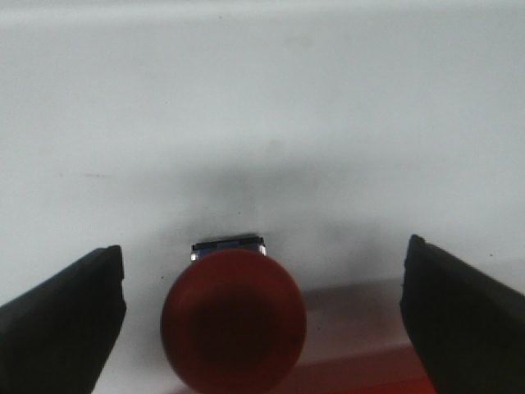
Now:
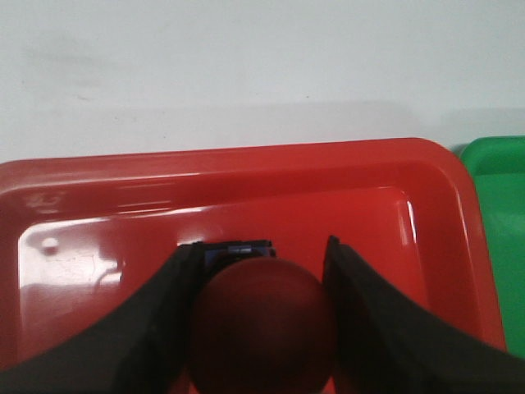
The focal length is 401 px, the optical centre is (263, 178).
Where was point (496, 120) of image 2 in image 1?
out of view
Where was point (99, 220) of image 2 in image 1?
out of view
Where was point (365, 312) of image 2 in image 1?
on the gripper
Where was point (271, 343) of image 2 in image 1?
moved
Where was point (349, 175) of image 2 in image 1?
out of view
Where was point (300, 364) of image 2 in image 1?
moved
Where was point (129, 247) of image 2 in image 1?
out of view
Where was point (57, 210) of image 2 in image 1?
out of view
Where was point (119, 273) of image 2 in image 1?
out of view
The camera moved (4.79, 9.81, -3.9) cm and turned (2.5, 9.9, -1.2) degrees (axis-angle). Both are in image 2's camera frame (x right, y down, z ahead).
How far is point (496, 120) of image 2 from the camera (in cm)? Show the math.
Same point in image 1: out of view, so can't triangulate
Estimated depth ≈ 28.5 cm
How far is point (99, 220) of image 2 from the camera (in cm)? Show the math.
Same point in image 1: out of view, so can't triangulate
Estimated depth ≈ 20.5 cm
